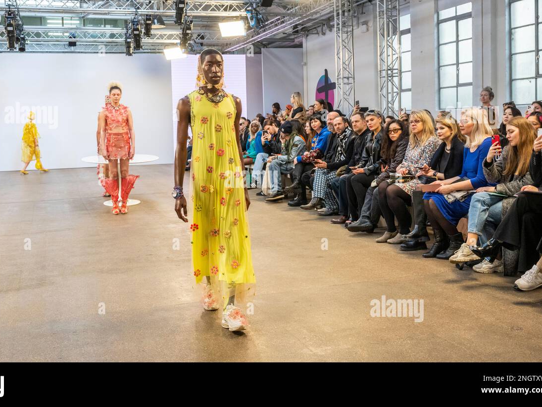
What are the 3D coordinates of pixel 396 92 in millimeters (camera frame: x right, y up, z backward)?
(2377, 2106, -11609)

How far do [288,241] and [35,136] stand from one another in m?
10.5

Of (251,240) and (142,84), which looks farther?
(142,84)

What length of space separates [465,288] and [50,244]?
358 centimetres

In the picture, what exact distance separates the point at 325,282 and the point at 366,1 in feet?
33.5

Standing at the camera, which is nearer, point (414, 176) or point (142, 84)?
point (414, 176)

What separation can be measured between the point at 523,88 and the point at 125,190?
6.10m

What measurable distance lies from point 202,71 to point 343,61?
9.90 m

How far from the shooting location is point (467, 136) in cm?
463

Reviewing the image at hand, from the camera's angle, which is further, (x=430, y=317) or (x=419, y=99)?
(x=419, y=99)

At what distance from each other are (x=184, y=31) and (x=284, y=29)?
114 inches

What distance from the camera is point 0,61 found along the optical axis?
50.0ft

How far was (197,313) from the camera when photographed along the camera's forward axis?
3.28 meters

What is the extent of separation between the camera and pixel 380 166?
566 cm

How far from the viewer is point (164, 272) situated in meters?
4.21

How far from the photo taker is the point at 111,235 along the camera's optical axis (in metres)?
5.75

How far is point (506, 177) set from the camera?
4097 mm

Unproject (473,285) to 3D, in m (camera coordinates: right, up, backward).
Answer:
(1.22, -0.50, -3.70)

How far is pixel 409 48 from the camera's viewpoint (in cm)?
1231

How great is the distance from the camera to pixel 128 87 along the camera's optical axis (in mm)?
16194

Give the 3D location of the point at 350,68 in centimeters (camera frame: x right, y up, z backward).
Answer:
(177, 301, -1357)
